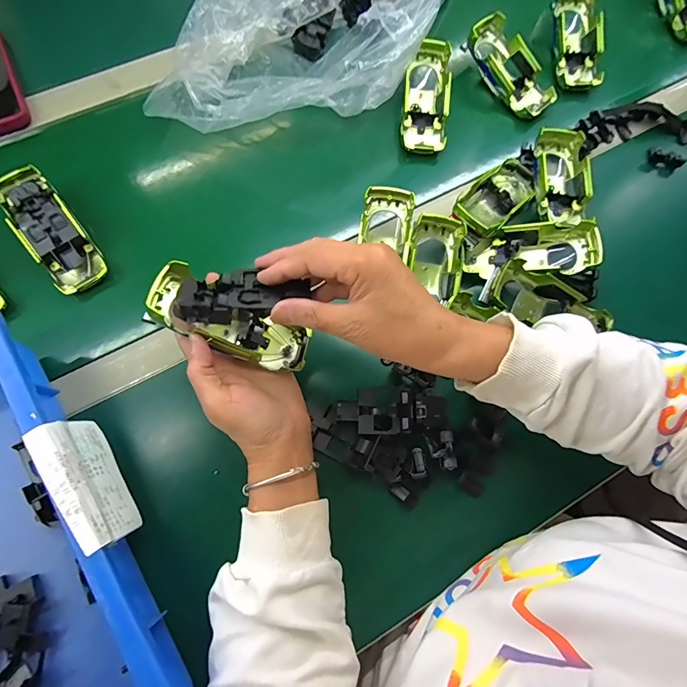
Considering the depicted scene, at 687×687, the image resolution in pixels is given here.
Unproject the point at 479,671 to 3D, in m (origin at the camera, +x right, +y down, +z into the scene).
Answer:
(0.078, 0.189, 0.218)

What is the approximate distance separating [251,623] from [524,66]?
0.672 m

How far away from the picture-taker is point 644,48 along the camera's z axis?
1.945ft

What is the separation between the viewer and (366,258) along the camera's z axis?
9.94 inches

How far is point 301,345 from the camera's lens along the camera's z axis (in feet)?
1.160

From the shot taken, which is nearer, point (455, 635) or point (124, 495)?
point (455, 635)

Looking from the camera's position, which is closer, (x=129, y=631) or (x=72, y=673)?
(x=129, y=631)

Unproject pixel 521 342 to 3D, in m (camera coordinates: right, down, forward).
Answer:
(0.120, 0.000, 0.266)

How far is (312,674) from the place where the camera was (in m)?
0.250

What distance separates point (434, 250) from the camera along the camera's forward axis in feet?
1.450

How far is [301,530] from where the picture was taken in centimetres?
28.8

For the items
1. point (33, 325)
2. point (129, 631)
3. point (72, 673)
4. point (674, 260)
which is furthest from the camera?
point (674, 260)

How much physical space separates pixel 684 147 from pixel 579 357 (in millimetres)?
442

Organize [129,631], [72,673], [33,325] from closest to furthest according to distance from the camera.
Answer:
[129,631], [72,673], [33,325]

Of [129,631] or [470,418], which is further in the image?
[470,418]

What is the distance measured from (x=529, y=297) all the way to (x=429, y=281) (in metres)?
0.105

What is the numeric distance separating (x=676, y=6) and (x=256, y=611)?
906mm

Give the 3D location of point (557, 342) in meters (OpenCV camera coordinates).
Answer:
(0.150, 0.000, 0.275)

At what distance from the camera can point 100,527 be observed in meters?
0.268

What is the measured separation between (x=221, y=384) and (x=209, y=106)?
0.366 m

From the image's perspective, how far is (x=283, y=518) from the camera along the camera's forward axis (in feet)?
0.920

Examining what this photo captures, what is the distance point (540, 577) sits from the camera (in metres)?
0.232

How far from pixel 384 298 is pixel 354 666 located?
0.264m
